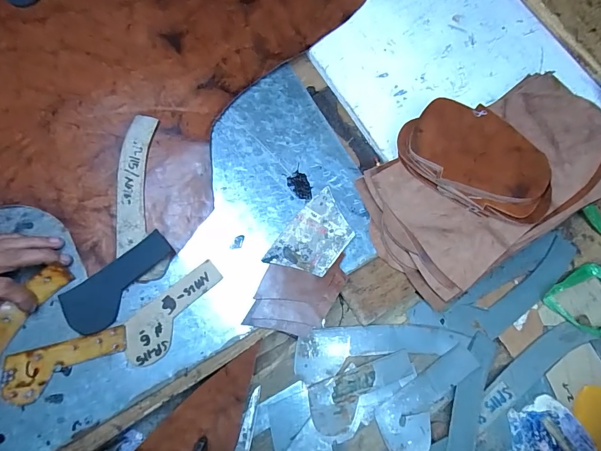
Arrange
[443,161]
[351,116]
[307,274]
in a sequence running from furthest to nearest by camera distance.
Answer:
[351,116], [307,274], [443,161]

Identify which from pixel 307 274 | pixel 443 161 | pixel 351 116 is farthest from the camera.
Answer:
pixel 351 116

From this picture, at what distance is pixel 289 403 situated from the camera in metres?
0.41

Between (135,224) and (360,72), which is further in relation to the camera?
(360,72)

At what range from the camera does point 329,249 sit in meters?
0.42

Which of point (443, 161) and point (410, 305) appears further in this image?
point (410, 305)

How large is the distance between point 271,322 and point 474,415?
0.26m

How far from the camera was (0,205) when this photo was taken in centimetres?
44.3

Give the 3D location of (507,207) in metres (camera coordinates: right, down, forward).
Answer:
(0.227, -0.020, 0.363)

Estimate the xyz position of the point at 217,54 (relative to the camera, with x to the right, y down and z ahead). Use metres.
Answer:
(-0.114, -0.241, 0.507)

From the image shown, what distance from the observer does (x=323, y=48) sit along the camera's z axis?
492 mm

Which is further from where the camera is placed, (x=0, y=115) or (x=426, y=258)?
(x=0, y=115)

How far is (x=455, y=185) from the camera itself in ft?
1.21

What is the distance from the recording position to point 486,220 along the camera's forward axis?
14.91 inches

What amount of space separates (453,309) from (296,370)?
20.9 centimetres

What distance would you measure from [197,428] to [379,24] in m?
0.57

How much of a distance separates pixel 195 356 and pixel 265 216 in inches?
6.97

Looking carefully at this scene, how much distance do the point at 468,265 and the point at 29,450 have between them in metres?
0.48

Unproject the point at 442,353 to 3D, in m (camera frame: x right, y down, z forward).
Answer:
(0.174, 0.156, 0.416)

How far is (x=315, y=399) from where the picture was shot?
15.92 inches

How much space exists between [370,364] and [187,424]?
209 mm

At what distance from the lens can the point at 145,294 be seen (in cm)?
41.8

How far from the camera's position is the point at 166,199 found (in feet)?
1.47
